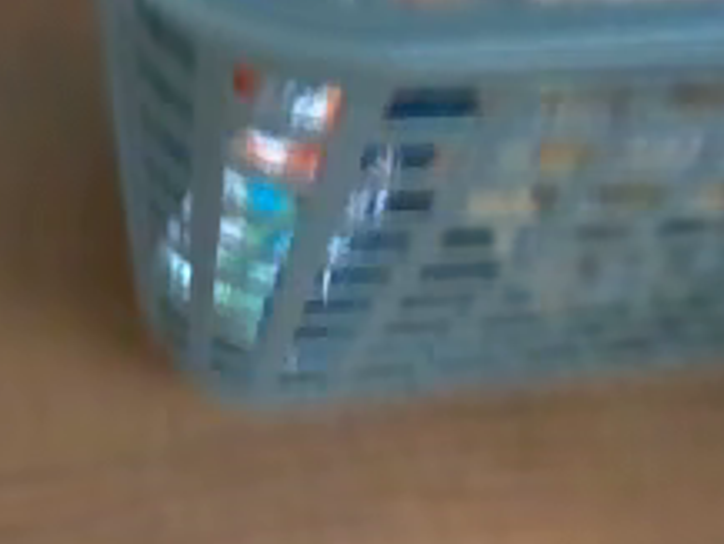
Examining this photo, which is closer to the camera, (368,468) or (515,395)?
(368,468)

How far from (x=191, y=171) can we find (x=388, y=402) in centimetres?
21.1

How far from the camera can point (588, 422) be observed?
0.500 metres

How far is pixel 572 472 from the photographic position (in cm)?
48.4

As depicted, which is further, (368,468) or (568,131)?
(368,468)

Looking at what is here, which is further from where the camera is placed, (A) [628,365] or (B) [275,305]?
(A) [628,365]

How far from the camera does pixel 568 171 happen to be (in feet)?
0.966

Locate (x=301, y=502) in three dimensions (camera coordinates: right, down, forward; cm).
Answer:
(-2.5, 9.7, 44.9)

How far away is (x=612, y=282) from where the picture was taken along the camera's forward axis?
381mm

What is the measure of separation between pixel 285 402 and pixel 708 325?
18.2cm

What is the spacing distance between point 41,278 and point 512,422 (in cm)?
22.0

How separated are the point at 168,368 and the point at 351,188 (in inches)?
8.29

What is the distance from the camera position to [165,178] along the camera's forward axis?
1.050ft

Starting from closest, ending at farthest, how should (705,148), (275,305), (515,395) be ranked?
(705,148) < (275,305) < (515,395)

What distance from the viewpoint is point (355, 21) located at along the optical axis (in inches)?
8.36

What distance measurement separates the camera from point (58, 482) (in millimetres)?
430

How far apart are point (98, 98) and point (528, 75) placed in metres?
0.354

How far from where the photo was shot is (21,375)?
451 millimetres

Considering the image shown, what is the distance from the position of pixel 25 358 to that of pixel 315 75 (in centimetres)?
28.6

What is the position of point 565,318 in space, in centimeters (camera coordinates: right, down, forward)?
(7.7, 1.8, 41.5)

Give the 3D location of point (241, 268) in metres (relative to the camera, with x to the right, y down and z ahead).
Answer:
(-0.038, 0.000, 0.342)

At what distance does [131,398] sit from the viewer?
45.6 centimetres

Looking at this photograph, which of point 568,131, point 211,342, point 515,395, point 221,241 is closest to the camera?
point 568,131
